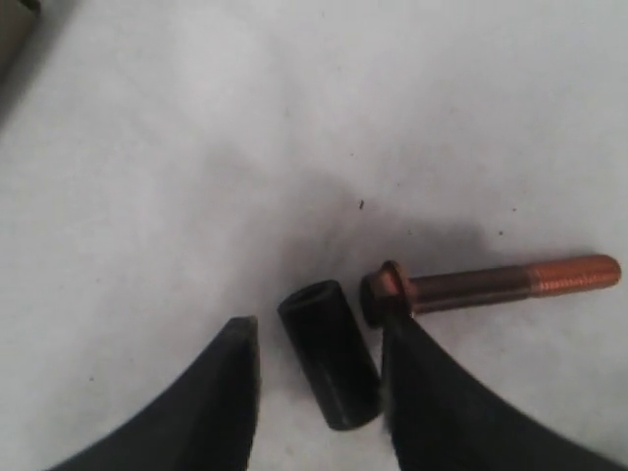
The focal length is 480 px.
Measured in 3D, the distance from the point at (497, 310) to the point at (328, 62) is 8.3 centimetres.
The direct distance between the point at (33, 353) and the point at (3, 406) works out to 1.5 centimetres.
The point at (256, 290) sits 12.7 centimetres from the camera.
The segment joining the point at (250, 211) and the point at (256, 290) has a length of 2.1 centimetres.
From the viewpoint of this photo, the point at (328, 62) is 12.9 centimetres away.
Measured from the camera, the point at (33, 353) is 12.0 centimetres away.
